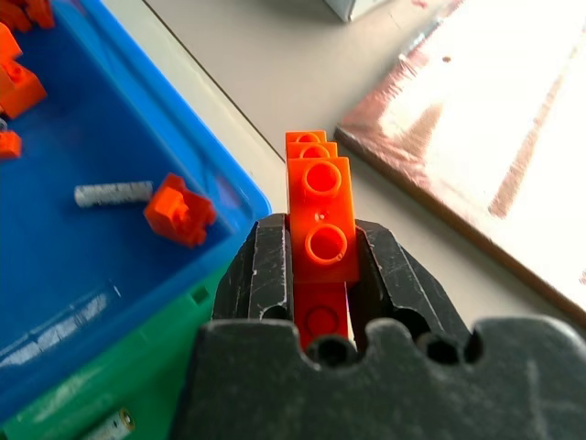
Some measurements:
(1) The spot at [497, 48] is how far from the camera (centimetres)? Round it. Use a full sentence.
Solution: The photo places the spot at [497, 48] at a depth of 30 cm.
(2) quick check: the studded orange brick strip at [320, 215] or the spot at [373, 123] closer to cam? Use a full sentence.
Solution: Between the studded orange brick strip at [320, 215] and the spot at [373, 123], the lens is nearest to the studded orange brick strip at [320, 215].
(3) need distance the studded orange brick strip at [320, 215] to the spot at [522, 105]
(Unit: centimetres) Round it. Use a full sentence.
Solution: The studded orange brick strip at [320, 215] and the spot at [522, 105] sit about 26 cm from each other.
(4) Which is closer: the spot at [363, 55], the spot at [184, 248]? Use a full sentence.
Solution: Looking at the spot at [363, 55] and the spot at [184, 248], what sits nearer the lens is the spot at [184, 248].
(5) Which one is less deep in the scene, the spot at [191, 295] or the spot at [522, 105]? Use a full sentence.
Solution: Comparing how far the spot at [191, 295] and the spot at [522, 105] are from the camera, the nearer is the spot at [191, 295].
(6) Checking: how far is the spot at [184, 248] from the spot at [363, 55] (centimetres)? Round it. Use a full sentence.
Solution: The actual distance between the spot at [184, 248] and the spot at [363, 55] is close to 22 cm.
